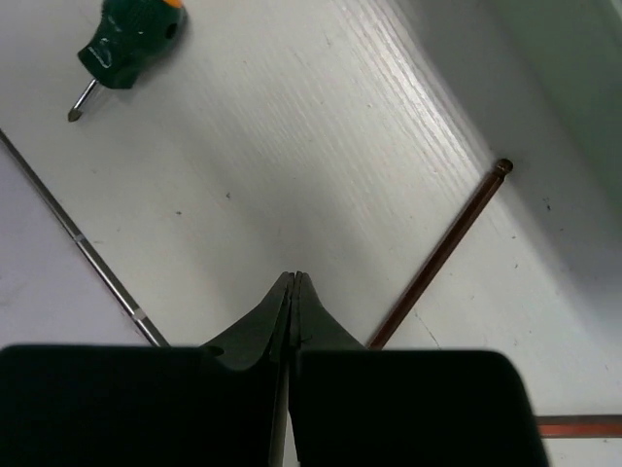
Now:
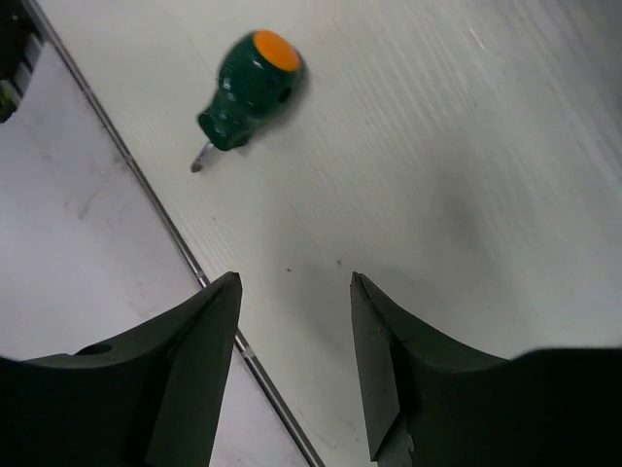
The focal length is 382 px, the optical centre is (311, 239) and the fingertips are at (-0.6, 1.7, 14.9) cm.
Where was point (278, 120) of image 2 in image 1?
[163, 62]
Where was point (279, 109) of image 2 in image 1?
[164, 48]
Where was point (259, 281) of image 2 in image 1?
[147, 229]
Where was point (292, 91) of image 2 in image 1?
[176, 32]
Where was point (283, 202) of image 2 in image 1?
[170, 144]
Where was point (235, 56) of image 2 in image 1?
out of view
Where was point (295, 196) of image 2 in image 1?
[182, 136]
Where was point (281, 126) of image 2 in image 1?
[165, 69]
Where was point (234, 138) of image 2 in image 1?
[120, 75]
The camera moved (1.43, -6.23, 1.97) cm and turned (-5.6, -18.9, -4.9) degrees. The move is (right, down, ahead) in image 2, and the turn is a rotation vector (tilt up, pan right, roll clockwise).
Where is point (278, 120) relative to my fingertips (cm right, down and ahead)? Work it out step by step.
Match in image 1: (163, 62)
Lens distortion: small
With the camera's turn undone = (163, 62) rotated by (5.6, 18.9, 4.9) degrees = (309, 21)
Disparity in y = 21 − 120 = -99 px
Pixels from centre = 21 − 239 = -218 px
Depth = (focal length × move down − pixels from centre × move ahead) ÷ disparity = (382 × (-6.23) − (-218) × 1.97) ÷ (-99) = (-2379.86 − (-429.46)) ÷ (-99) = -1950.4 ÷ (-99) = 19.7 cm
Right of the camera = (x − centre x) × depth ÷ focal length = (278 − 311) × 19.7 ÷ 382 = -1.7 cm
Down from the camera = (y − centre y) × depth ÷ focal length = (120 − 239) × 19.7 ÷ 382 = -6.1 cm
Offset = (right, down, depth) − fingertips = (-1.7, -6.1, 19.7) − (-0.6, 1.7, 14.9) = (-1.1, -7.8, 4.8) cm
Between the fingers? no
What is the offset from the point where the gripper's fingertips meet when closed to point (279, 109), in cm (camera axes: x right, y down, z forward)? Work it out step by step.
Match in image 1: (164, 48)
Lens distortion: small
With the camera's turn undone = (164, 48) rotated by (5.6, 18.9, 4.9) degrees = (310, 6)
Disparity in y = 6 − 109 = -103 px
Pixels from centre = 6 − 239 = -233 px
Depth = (focal length × move down − pixels from centre × move ahead) ÷ disparity = (382 × (-6.23) − (-233) × 1.97) ÷ (-103) = (-2379.86 − (-459.01)) ÷ (-103) = -1920.85 ÷ (-103) = 18.6 cm
Right of the camera = (x − centre x) × depth ÷ focal length = (279 − 311) × 18.6 ÷ 382 = -1.6 cm
Down from the camera = (y − centre y) × depth ÷ focal length = (109 − 239) × 18.6 ÷ 382 = -6.3 cm
Offset = (right, down, depth) − fingertips = (-1.6, -6.3, 18.6) − (-0.6, 1.7, 14.9) = (-1.0, -8.0, 3.7) cm
Between the fingers? no
